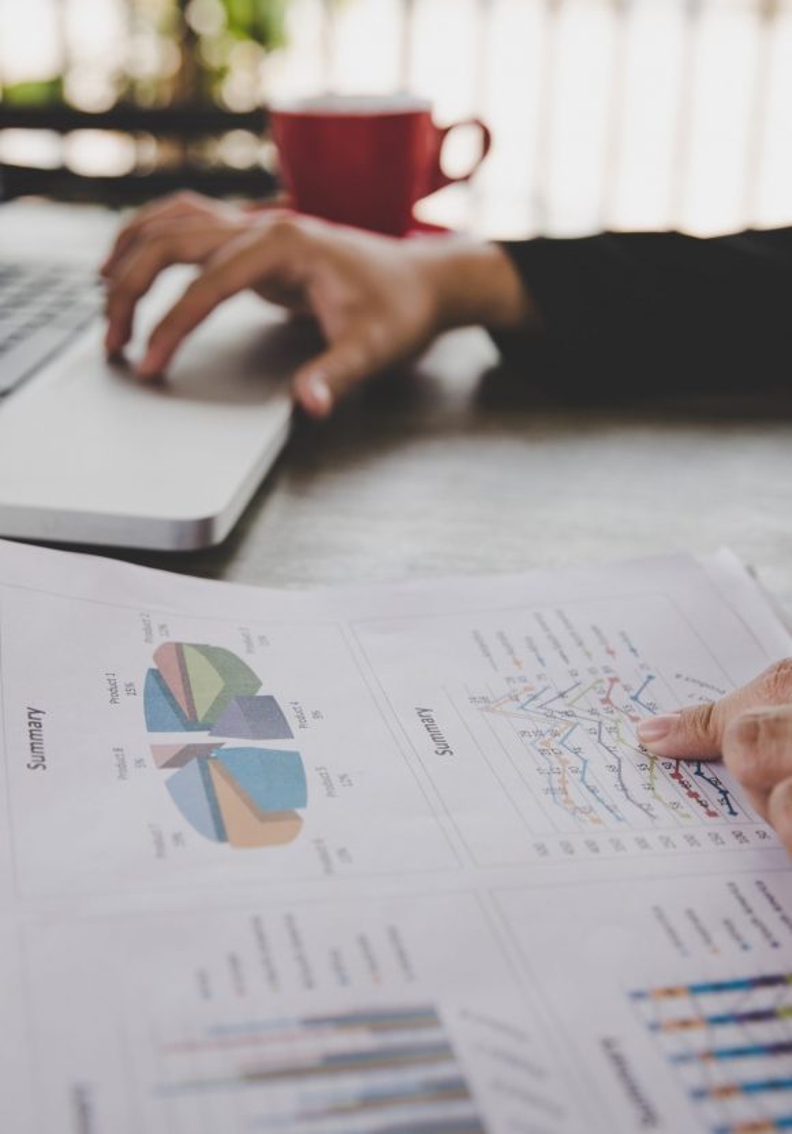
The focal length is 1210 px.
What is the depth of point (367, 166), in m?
0.926
